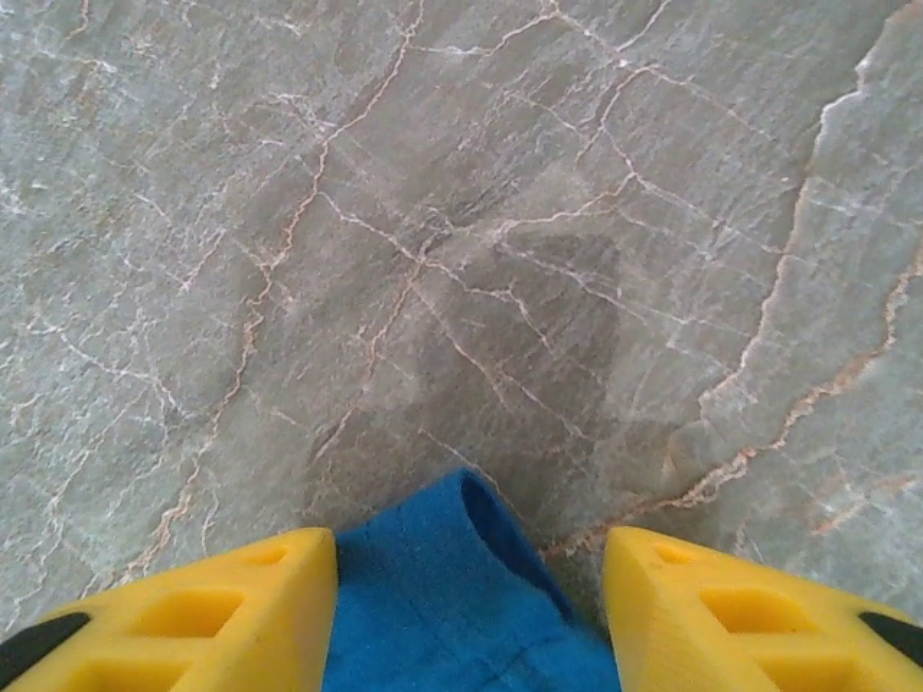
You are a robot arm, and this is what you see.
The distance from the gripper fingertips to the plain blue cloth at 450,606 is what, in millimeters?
10 mm.

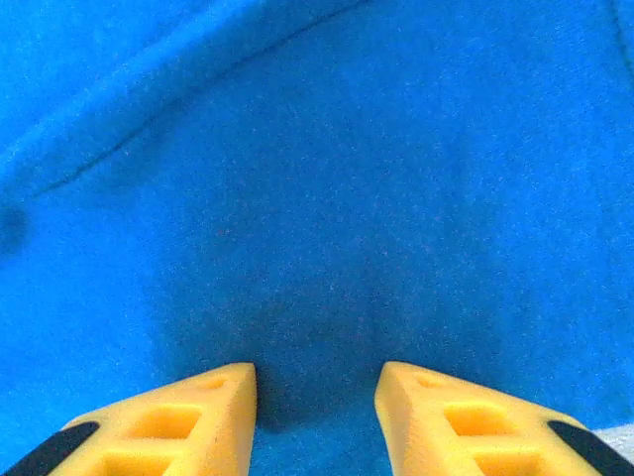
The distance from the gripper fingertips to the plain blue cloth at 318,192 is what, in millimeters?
45 mm.

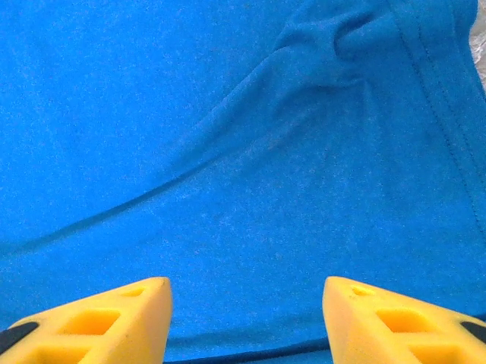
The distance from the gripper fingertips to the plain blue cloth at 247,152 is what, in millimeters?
91 mm.

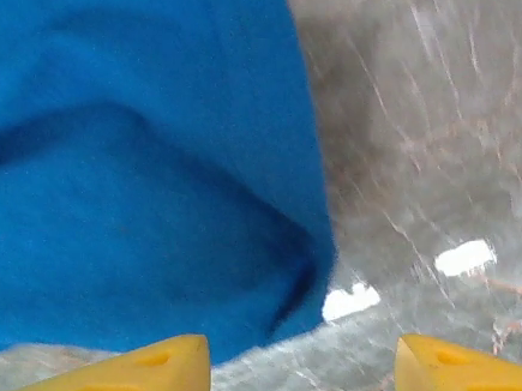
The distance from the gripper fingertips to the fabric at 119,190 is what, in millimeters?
65 mm.

